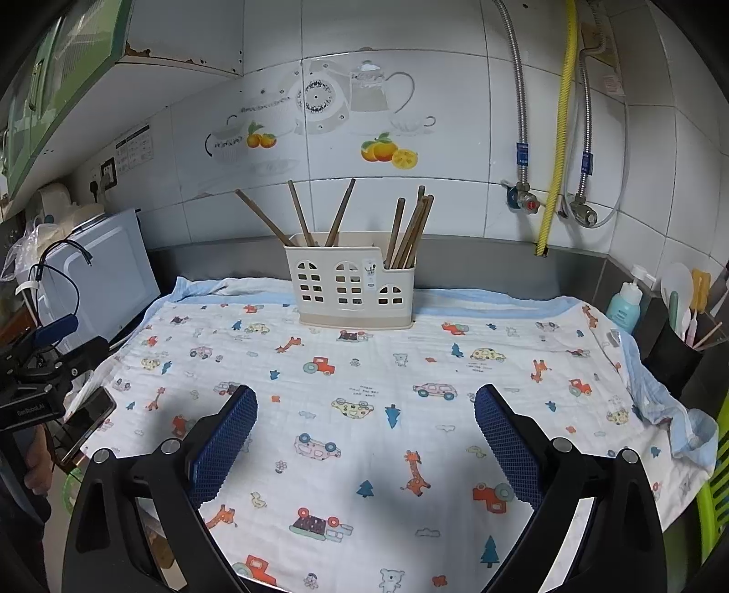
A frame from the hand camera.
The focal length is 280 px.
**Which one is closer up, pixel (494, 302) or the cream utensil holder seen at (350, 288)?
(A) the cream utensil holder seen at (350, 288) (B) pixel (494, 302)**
A

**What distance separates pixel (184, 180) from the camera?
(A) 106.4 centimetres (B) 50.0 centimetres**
B

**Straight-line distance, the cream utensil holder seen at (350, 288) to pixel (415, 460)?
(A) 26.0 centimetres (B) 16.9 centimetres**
A

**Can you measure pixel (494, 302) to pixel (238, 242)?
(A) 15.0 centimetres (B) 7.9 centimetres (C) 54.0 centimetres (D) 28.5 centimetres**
C

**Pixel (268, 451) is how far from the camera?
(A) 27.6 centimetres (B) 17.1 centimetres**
A

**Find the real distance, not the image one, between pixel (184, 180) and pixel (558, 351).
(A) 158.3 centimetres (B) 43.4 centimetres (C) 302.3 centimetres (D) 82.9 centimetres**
D

